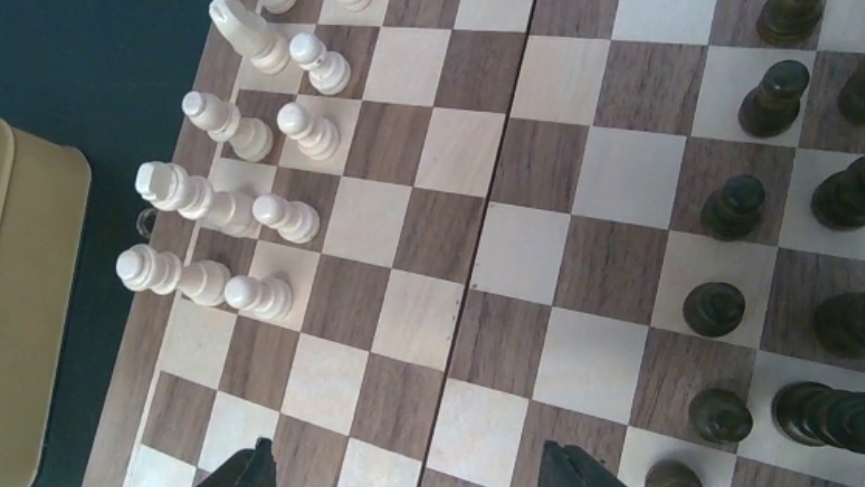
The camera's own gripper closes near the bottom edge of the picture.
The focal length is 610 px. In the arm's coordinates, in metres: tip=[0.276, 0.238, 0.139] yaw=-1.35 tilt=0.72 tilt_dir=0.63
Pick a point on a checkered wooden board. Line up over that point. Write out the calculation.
Checkered wooden board: pixel (577, 351)
Spot straight below the gripper: (517, 435)
Error right in the image: about 0.020 m
Error up in the image: about 0.026 m
Image right, in the arm's axes = (cos(yaw), sin(yaw)) = (cos(-1.35), sin(-1.35)) = (0.219, -0.976)
Image up, in the arm's axes = (-sin(yaw), cos(yaw)) = (0.976, 0.219)
Move = error right * image right + error up * image up = 0.020 * (0.219, -0.976) + 0.026 * (0.976, 0.219) = (0.030, -0.014) m
Goal = tip + move = (0.276, 0.238) + (0.030, -0.014) = (0.306, 0.224) m
Length of the move = sqrt(0.030^2 + (-0.014)^2) = 0.033 m
Already lined up (within 0.02 m)? 0.033 >= 0.02, so no
